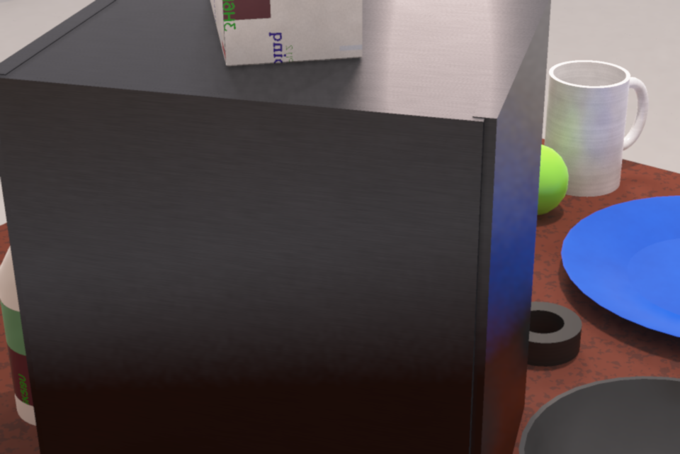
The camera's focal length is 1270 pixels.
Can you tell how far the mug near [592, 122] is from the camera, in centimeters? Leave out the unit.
108.0
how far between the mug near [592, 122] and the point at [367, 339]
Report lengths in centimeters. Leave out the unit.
53.7
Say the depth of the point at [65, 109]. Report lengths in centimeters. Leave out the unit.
59.2
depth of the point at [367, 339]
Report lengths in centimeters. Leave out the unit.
60.4
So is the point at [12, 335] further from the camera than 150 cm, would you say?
No.
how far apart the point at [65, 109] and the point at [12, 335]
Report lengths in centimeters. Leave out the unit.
24.4
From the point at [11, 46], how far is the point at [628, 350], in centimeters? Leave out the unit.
340.4
